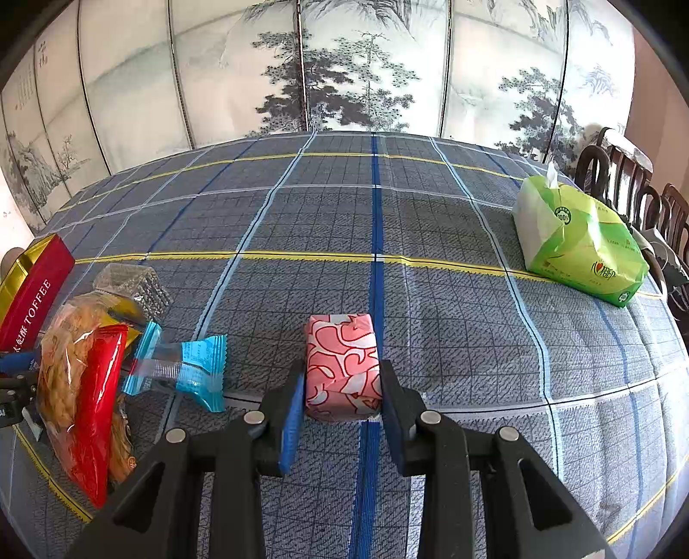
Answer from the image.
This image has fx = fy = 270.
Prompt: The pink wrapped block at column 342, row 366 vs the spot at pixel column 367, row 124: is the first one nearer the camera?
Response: Yes.

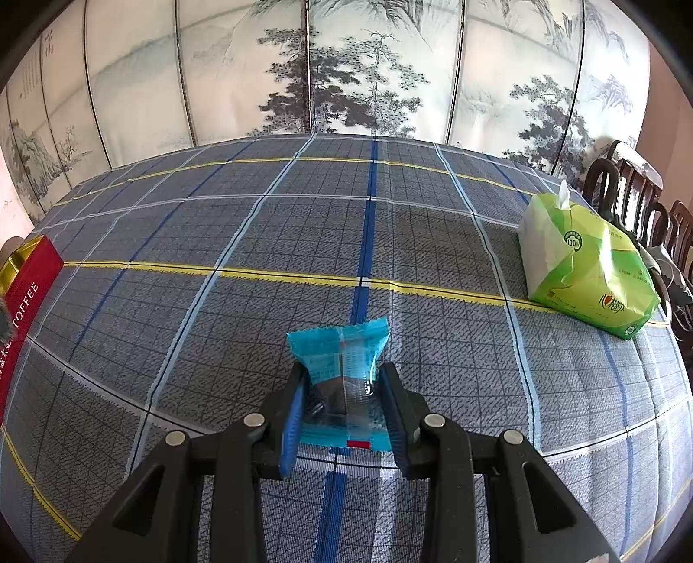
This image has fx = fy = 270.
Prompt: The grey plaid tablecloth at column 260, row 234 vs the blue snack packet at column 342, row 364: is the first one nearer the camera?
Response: No.

